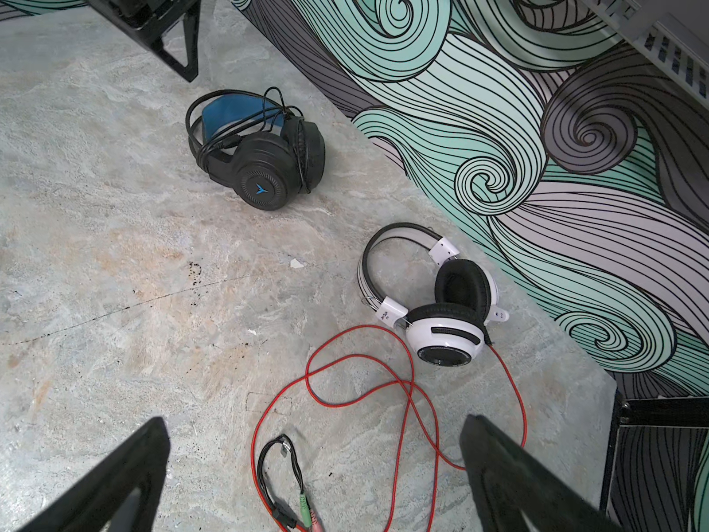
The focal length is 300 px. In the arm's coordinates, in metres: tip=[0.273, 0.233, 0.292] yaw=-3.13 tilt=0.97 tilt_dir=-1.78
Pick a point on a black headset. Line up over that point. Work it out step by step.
Black headset: at (269, 152)
Where the gripper would land: (233, 425)
Gap right in the picture ≈ 0.002 m
Gap up in the picture ≈ 0.294 m
Picture right, in the arm's axes = (cos(yaw), sin(yaw)) = (cos(-3.13), sin(-3.13)) = (-1.000, -0.012)
Picture up, in the arm's axes = (-sin(yaw), cos(yaw)) = (0.012, -1.000)
Move = gap right × picture right + gap up × picture up = 0.002 × (-1.000, -0.012) + 0.294 × (0.012, -1.000) = (0.002, -0.294) m
Target = tip + move = (0.273, 0.233) + (0.002, -0.294) = (0.275, -0.061) m
Distance to move = √(0.002² + (-0.294)²) = 0.294 m
Lined up to begin with (within 0.02 m)? 0.294 ≥ 0.02, so no
